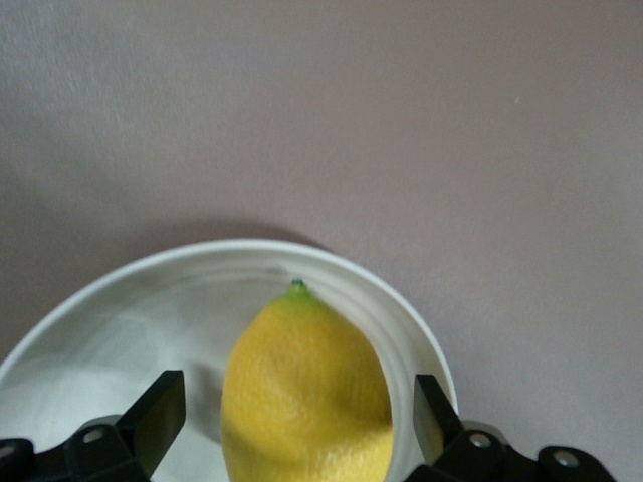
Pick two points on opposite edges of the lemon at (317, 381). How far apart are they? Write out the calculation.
Actual size ~ 5.7 cm
Endpoints: (224, 381), (384, 381)
Size in pixels = 384 - 224 = 160 px
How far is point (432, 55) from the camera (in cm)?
18.5
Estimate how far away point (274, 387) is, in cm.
12.5
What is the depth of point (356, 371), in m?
0.132
